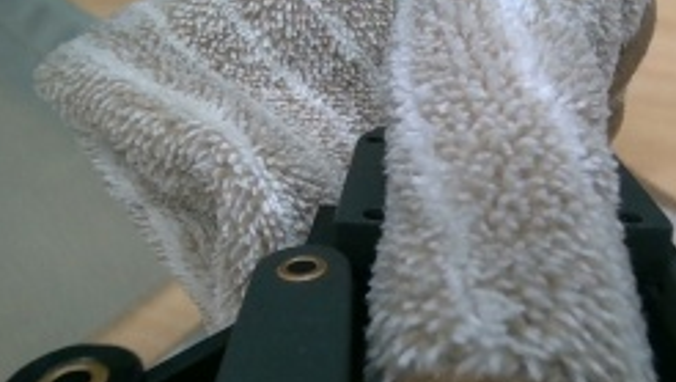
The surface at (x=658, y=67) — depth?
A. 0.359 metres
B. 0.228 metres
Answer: B
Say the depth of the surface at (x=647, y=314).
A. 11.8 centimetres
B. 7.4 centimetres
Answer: B
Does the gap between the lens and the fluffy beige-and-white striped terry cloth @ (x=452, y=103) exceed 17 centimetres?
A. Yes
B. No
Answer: B
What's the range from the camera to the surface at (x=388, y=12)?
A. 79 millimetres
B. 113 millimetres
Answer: B
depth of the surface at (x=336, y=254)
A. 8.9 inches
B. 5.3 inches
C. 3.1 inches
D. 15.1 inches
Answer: C
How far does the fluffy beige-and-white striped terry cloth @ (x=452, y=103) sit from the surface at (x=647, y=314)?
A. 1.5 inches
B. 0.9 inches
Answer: A
